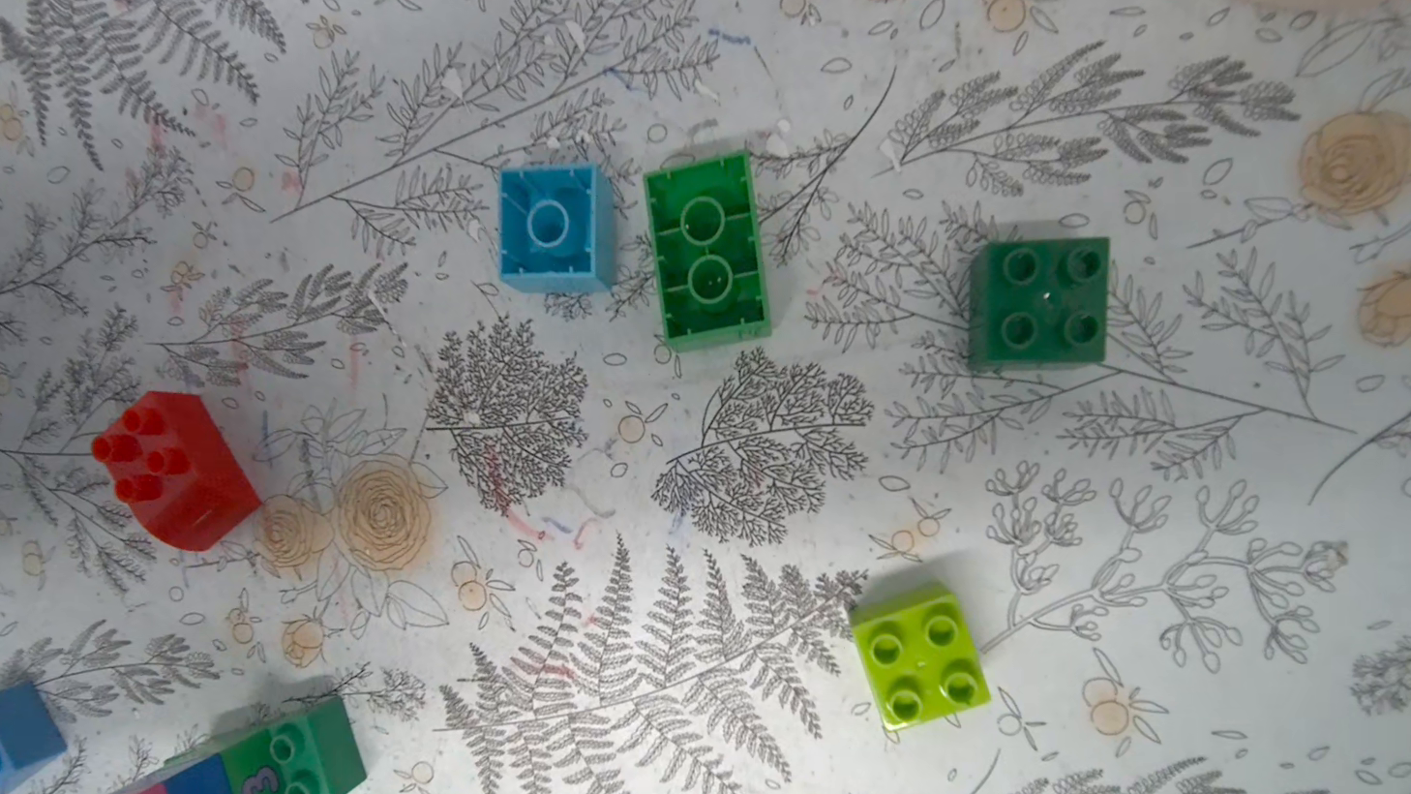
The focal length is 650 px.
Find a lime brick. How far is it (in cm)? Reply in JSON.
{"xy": [920, 653], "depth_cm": 19.1}
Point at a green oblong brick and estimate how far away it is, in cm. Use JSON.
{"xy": [706, 252], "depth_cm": 19.6}
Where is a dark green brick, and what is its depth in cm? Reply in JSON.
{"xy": [1037, 303], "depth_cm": 18.0}
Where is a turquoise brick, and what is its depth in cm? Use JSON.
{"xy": [556, 224], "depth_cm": 20.5}
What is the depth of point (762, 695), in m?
0.220
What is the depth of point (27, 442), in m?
0.265
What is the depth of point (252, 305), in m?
0.243
